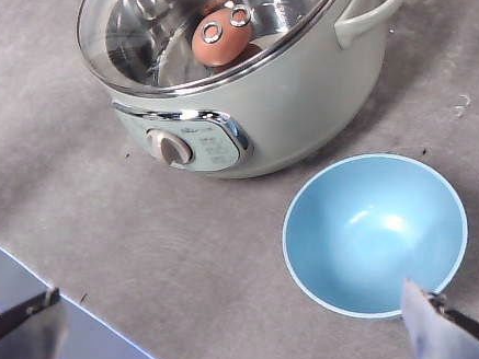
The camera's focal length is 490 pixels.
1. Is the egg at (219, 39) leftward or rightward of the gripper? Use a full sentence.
Horizontally, the egg at (219, 39) is offset from the gripper to the left.
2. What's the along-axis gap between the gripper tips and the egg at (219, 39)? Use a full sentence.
Depth-wise, along the approach, the egg at (219, 39) lies in front of the fingers by 0.342 m.
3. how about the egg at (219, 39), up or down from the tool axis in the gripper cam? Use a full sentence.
To face the egg at (219, 39) head-on, the arm should shift in its camera frame up.
